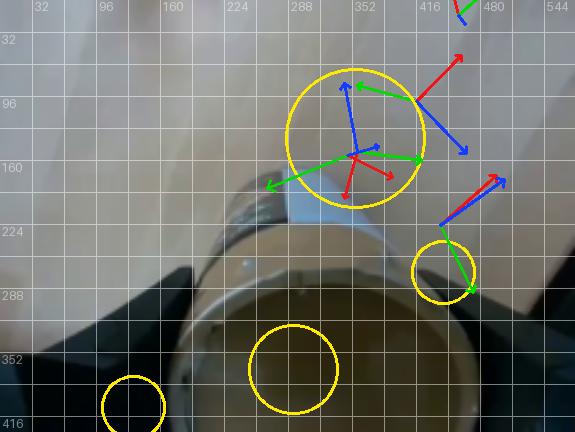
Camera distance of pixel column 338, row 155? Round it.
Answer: I'd estimate 17 centimeters.
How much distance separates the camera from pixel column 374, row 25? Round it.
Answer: Estimated at 16 centimeters.
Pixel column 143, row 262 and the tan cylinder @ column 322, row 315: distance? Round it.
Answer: 13 centimeters or so.
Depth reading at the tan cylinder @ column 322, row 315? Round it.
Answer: The camera is 7 centimeters from the tan cylinder @ column 322, row 315.
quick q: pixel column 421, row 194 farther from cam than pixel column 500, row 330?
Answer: Yes
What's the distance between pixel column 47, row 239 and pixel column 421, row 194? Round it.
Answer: Approximately 17 centimeters.
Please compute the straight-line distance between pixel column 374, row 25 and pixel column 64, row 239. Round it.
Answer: 16 centimeters
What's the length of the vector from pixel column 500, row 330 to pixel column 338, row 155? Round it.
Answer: Roughly 11 centimeters.
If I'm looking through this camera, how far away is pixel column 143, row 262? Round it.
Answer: 18 centimeters or so.
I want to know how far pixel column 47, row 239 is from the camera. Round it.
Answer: It's roughly 17 centimeters from the lens.
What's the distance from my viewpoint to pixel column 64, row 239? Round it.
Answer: 17 centimeters, roughly.
